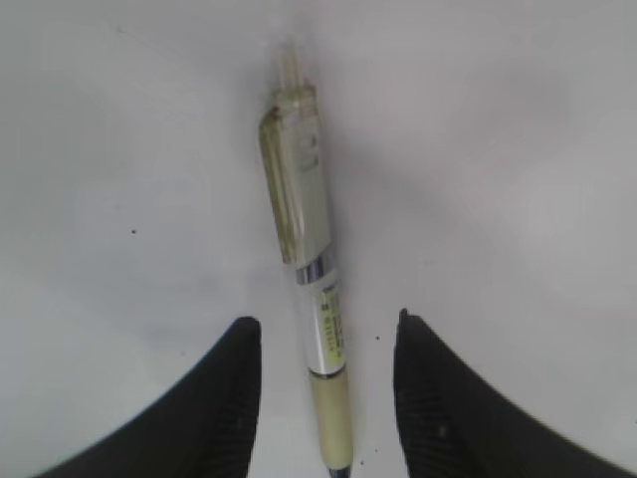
Operator: Measured from the camera, is the spot at pixel (202, 251) farther than the spot at pixel (523, 420)? Yes or no?
Robot: Yes
Operator: Give an estimate of the distance between the spot at pixel (523, 420) and the spot at pixel (555, 133). Measure in mm.
Robot: 87
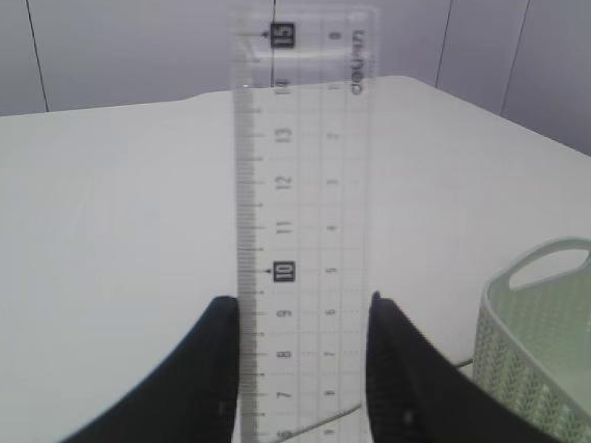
Operator: Measured from the camera, is the spot at pixel (574, 211) farther than the spot at pixel (571, 33)? Yes or no?
Robot: No
Operator: Give an estimate of the distance between the spot at pixel (571, 33) and the spot at pixel (589, 168). Measure in mm.
Robot: 265
